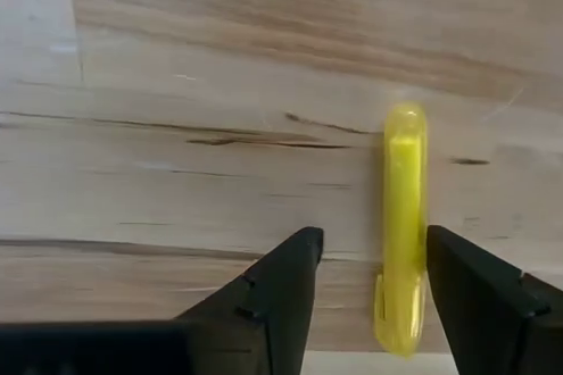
What's the offset between my fingertips and the yellow marker at (402, 280), per axis of my own frame? -> The yellow marker at (402, 280) is 8 mm to the right, 8 mm down and 8 mm back.
